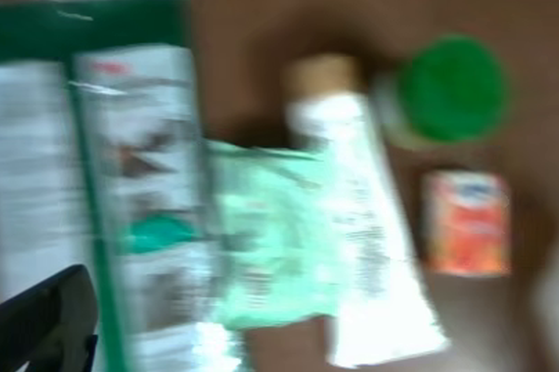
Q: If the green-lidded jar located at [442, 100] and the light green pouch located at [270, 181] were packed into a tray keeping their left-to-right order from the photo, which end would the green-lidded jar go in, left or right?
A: Right.
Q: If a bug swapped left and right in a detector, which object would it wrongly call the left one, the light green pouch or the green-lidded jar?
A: The green-lidded jar.
